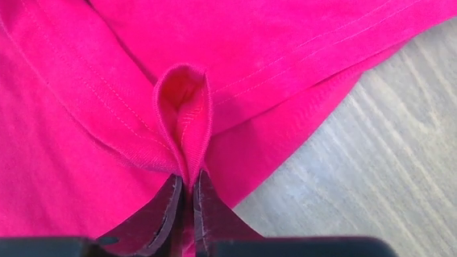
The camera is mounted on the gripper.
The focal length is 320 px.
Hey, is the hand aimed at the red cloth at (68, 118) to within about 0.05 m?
no
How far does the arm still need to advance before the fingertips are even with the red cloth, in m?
roughly 0.05 m
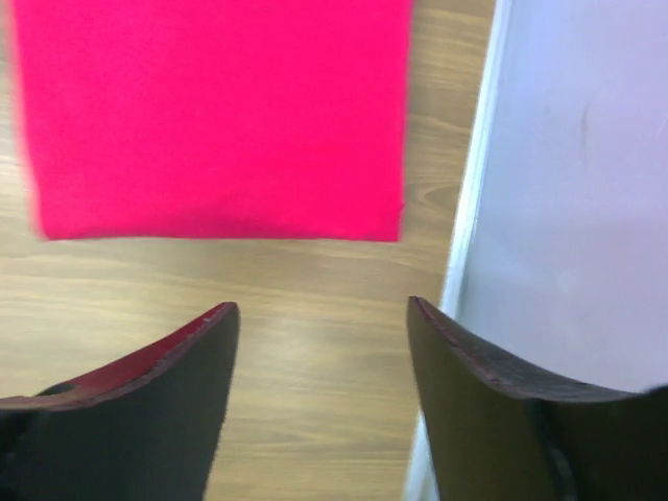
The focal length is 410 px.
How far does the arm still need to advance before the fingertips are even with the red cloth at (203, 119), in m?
roughly 0.16 m
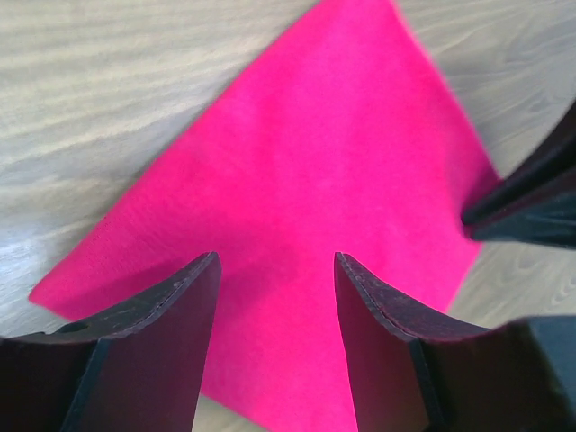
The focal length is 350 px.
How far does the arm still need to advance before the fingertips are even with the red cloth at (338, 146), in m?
roughly 0.10 m
